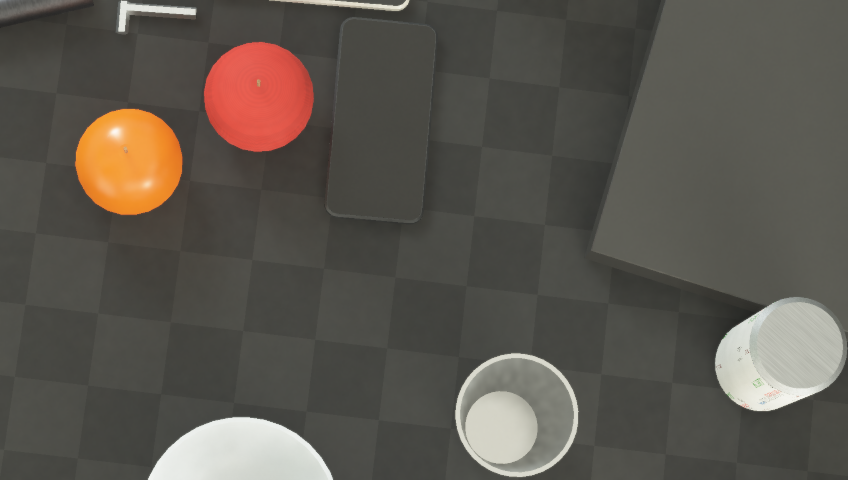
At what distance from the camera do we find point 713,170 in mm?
1548

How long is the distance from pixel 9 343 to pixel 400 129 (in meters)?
0.316

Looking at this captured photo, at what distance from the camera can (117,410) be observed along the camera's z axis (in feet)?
5.000

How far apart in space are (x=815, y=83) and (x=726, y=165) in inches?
3.56

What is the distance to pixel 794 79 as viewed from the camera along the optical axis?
1.563 meters

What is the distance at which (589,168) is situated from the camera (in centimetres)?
157.8

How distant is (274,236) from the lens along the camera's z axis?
5.094 feet

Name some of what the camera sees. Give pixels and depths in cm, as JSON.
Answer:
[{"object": "can", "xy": [781, 354], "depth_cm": 144.0}, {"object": "phone", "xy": [381, 121], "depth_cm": 156.4}]

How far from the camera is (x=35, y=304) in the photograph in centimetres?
153.2

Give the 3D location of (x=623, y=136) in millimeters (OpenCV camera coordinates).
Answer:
(143, -74, 1559)

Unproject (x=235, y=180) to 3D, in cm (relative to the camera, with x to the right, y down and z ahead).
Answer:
(-13.5, -4.3, 155.8)

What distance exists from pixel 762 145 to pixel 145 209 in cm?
44.1

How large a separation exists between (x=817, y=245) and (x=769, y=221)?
0.125ft

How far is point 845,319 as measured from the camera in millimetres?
1536

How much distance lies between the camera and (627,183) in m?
1.541
